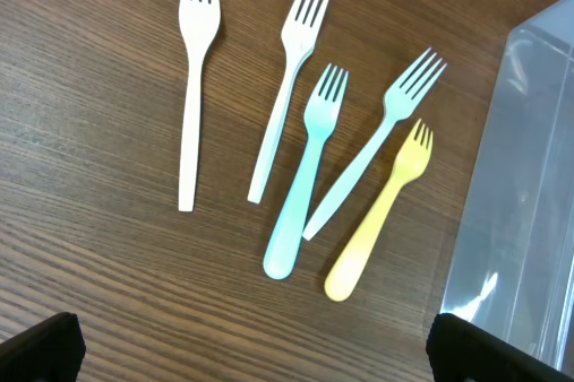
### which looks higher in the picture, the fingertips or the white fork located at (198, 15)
The white fork located at (198, 15) is higher in the picture.

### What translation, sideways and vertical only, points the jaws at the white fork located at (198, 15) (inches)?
About 1.6 inches to the left and 3.0 inches up.

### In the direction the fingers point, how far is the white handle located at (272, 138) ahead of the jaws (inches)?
Around 7.3 inches forward.

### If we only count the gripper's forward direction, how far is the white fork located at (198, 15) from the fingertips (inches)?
8.1 inches from the fingertips.

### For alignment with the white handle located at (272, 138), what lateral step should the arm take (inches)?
That's 0.4 inches to the right.

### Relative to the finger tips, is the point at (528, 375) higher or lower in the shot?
The point at (528, 375) is lower in the shot.

